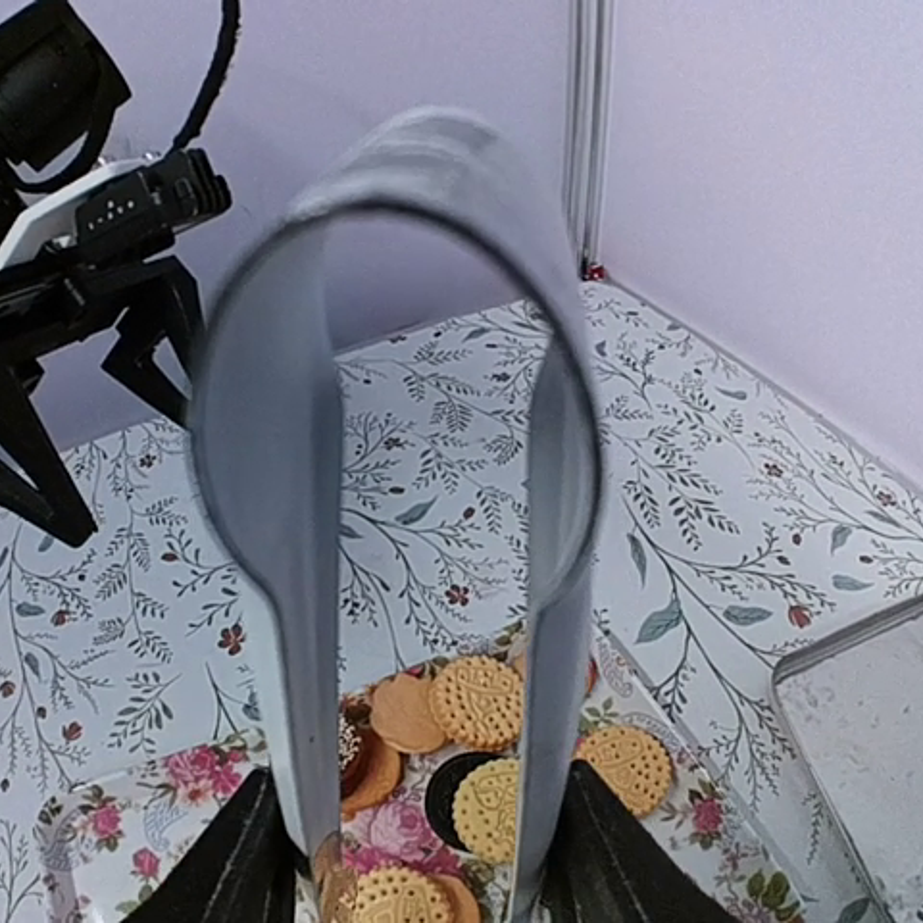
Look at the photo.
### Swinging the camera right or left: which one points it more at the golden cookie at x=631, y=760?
right

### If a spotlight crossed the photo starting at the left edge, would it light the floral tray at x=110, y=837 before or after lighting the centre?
before

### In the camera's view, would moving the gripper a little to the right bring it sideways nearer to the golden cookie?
yes

